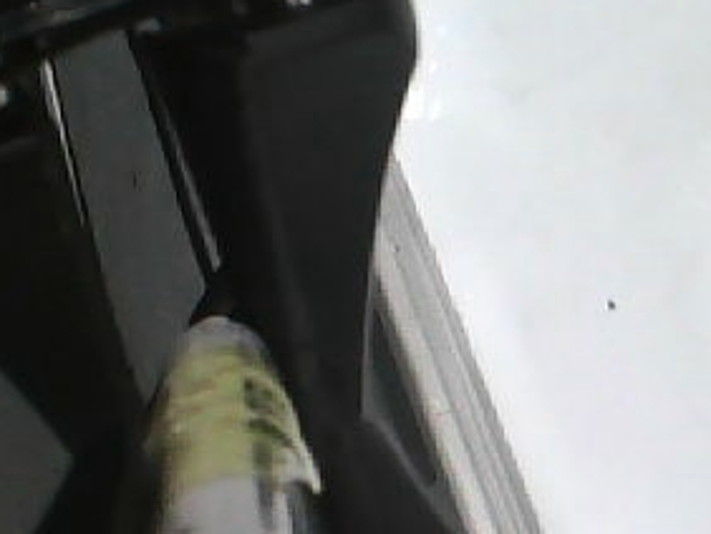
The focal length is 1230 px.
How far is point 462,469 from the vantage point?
346 millimetres

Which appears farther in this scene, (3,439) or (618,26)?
(3,439)

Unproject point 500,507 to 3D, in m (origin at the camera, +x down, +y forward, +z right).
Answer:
(0.064, 0.340, 0.038)

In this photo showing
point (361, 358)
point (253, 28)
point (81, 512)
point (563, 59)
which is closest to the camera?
point (81, 512)

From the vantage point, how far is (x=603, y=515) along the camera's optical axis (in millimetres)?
334

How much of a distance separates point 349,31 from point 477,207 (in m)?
0.24

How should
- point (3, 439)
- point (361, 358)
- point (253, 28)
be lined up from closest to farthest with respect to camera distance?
point (253, 28)
point (361, 358)
point (3, 439)

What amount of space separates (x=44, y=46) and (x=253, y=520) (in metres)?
0.06

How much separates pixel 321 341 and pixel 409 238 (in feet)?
0.76

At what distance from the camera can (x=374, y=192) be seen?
0.14 metres

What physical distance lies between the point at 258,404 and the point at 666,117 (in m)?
0.26

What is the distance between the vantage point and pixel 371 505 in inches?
3.93

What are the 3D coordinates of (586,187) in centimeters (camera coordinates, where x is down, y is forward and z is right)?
(-2.3, 35.9, 6.5)

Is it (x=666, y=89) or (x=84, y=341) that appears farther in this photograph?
(x=666, y=89)

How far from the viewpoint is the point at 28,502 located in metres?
1.19

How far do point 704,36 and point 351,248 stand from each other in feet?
0.81

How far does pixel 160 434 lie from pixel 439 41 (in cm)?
29.2

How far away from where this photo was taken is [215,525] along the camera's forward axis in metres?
0.09

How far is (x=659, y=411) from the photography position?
1.103 ft

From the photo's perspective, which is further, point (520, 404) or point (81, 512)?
point (520, 404)

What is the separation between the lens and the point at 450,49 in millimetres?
387

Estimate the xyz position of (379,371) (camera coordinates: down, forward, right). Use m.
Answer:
(0.033, 0.394, 0.007)

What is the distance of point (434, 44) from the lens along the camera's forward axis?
15.33 inches
